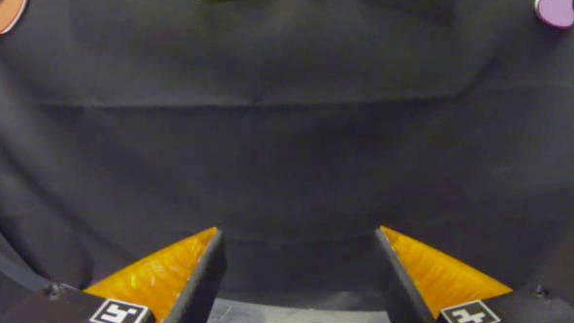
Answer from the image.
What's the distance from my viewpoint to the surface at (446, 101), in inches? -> 16.4 in.
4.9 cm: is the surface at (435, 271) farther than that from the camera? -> Yes.
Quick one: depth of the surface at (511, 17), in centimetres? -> 32.5 cm.
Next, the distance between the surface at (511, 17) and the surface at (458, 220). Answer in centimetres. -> 45.5 cm.
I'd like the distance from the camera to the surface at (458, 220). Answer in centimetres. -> 56.9 cm.
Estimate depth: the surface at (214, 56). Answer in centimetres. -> 39.3 cm.
